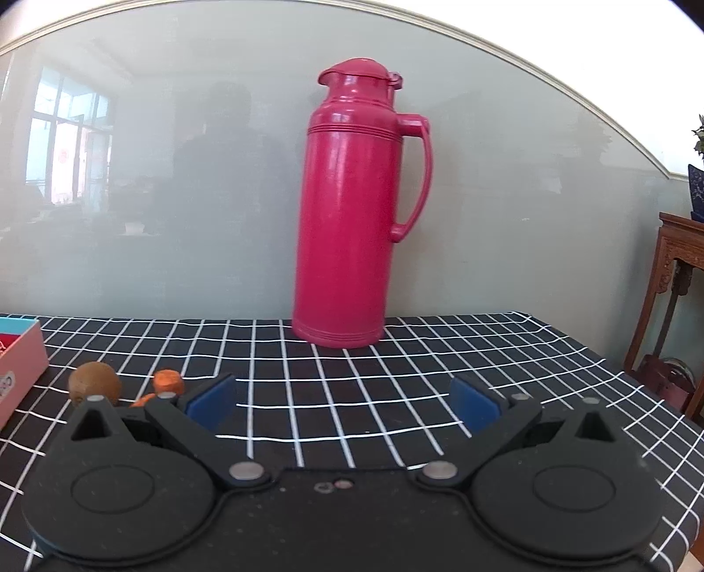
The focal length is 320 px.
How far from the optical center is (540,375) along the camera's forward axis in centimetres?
39.3

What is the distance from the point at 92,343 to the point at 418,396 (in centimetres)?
43.0

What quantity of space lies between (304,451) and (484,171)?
56.9cm

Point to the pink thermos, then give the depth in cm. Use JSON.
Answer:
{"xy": [352, 211], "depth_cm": 40.2}

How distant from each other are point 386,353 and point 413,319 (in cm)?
15.1

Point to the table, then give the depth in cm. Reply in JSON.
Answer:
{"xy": [396, 374], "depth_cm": 38.7}

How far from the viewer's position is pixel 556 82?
1.732 ft

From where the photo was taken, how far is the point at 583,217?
657 mm

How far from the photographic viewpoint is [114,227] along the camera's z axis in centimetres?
42.8

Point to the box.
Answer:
(22,365)

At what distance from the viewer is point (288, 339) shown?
0.453 m

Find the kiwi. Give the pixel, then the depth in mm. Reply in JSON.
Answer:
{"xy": [95, 387], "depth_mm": 216}

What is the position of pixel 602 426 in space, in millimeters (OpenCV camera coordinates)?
(69, 34, 62)

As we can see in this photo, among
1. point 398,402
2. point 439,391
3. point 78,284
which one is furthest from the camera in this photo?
point 78,284

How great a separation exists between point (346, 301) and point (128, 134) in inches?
17.35

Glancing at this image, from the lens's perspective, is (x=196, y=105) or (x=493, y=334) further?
(x=493, y=334)

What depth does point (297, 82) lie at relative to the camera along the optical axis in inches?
17.12

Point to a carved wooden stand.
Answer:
(673, 299)

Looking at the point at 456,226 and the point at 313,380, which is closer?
the point at 313,380

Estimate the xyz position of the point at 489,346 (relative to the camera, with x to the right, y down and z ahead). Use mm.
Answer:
(231, 74, 482)

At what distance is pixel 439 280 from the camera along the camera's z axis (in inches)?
23.59

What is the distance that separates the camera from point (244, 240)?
49.3 centimetres
